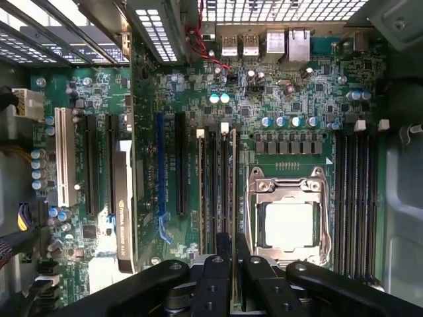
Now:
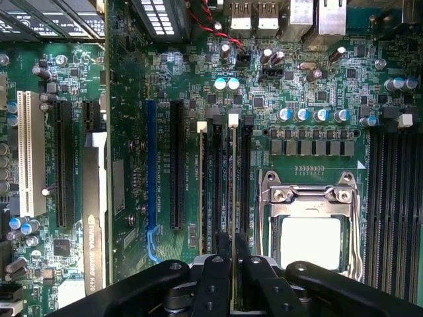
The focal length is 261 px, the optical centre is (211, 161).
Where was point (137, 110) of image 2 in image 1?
[150, 122]
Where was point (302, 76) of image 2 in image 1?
[280, 91]
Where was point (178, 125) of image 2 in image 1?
[181, 132]
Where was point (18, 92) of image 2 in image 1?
[56, 109]
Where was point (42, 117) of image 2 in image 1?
[73, 127]
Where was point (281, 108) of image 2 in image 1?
[263, 117]
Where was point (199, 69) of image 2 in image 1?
[197, 86]
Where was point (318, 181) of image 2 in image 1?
[295, 174]
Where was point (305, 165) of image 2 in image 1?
[284, 162]
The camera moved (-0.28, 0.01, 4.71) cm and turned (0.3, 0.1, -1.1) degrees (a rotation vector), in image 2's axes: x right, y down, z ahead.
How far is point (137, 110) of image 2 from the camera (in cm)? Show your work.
In image 1: (150, 122)
Lens distortion: small
With the camera's turn undone = (150, 122) rotated by (-0.3, -0.1, 1.1) degrees = (150, 122)
Parallax in x = 150 - 137 = 13 px
Pixels from centre = 150 - 211 = -61 px
Depth = (focal length · move right - pixels from centre · move ahead) / parallax = (261 · (-0.28) - (-61) · 4.71) / 13 = (-73.08 - (-287.31)) / 13 = 214.23 / 13 = 16.5 cm
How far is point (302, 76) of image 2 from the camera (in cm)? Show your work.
In image 1: (280, 91)
Lens distortion: small
With the camera's turn undone = (280, 91) rotated by (-0.3, -0.1, 1.1) degrees = (281, 94)
Parallax in x = 281 - 302 = -21 px
Pixels from centre = 281 - 211 = 70 px
Depth = (focal length · move right - pixels from centre · move ahead) / parallax = (261 · (-0.28) - 70 · 4.71) / (-21) = (-73.08 - 329.7) / (-21) = -402.78 / (-21) = 19.2 cm
